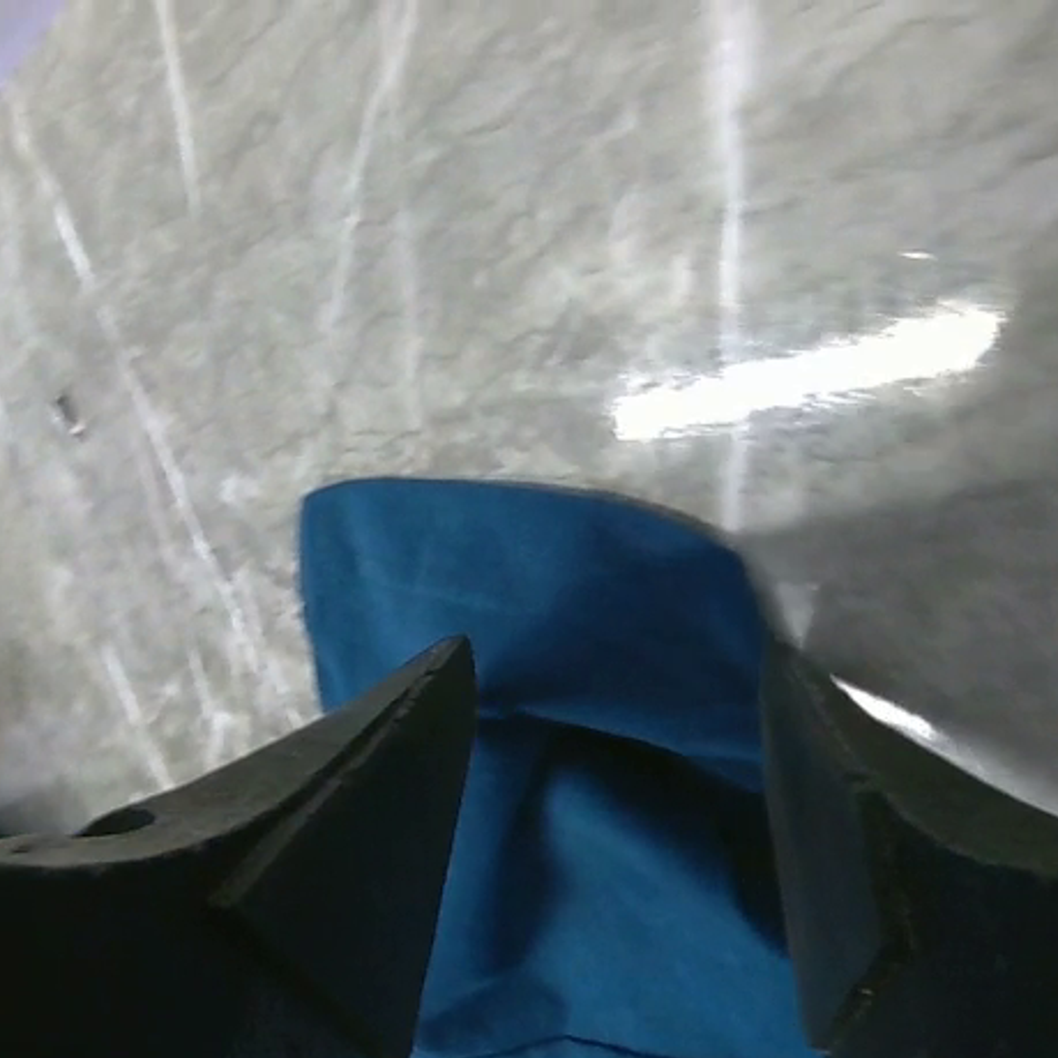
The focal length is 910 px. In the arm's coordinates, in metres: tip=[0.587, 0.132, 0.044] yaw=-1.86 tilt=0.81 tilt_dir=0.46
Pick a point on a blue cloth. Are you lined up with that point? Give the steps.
Blue cloth: pixel (609, 969)
Where the gripper would land if it went straight down: (678, 624)
Gap right in the image ~ -0.016 m
Gap up in the image ~ -0.086 m
Image right, in the arm's axes = (cos(yaw), sin(yaw)) = (cos(-1.86), sin(-1.86)) = (-0.285, -0.958)
Image up, in the arm's axes = (-sin(yaw), cos(yaw)) = (0.958, -0.285)
Move = gap right * image right + gap up * image up = -0.016 * (-0.285, -0.958) + (-0.086) * (0.958, -0.285) = (-0.078, 0.040) m
New position = tip + move = (0.587, 0.132) + (-0.078, 0.040) = (0.509, 0.172) m
Length of the move = sqrt((-0.078)**2 + 0.040**2) = 0.088 m
Lined up (within 0.02 m)? 0.088 >= 0.02, so no
